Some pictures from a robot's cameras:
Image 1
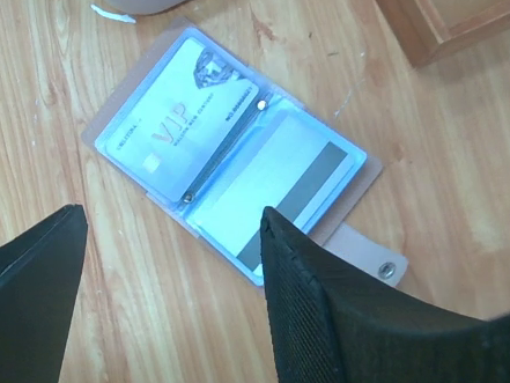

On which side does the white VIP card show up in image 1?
Left.
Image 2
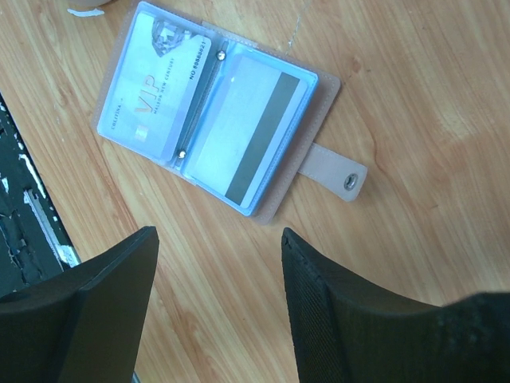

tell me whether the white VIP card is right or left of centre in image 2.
Left.
